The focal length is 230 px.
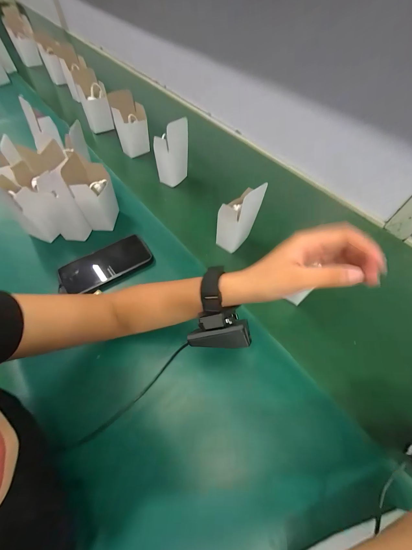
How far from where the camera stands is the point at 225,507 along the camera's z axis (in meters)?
0.27

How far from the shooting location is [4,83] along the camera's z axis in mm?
937

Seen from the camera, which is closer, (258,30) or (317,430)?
(317,430)

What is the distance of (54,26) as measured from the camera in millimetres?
1571

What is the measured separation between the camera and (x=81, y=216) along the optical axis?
459mm

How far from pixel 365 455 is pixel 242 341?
0.23 meters

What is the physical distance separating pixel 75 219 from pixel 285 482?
54.1cm

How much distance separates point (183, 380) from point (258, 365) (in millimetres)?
120

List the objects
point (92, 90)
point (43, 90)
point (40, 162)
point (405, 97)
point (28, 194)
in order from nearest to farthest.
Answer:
1. point (28, 194)
2. point (40, 162)
3. point (405, 97)
4. point (92, 90)
5. point (43, 90)

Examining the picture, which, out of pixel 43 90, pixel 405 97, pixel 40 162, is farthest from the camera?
pixel 43 90

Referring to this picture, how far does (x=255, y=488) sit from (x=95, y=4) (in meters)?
1.81

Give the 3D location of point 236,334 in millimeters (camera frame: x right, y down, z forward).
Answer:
(33, 65, 250)

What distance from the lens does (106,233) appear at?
19.71 inches

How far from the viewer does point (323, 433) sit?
0.30 meters

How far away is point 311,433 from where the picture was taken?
0.998ft

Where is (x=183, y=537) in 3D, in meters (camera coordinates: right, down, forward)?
(-0.024, 0.282, 0.248)

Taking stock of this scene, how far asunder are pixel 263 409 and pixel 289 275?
0.23 metres

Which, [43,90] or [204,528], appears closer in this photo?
[204,528]

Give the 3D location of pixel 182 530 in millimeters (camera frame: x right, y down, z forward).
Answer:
(-26, 279, 252)

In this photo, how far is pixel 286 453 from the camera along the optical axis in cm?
29.7

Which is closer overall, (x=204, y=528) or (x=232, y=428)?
(x=204, y=528)

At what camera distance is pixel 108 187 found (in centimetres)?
45.7

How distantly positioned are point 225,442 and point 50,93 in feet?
5.16
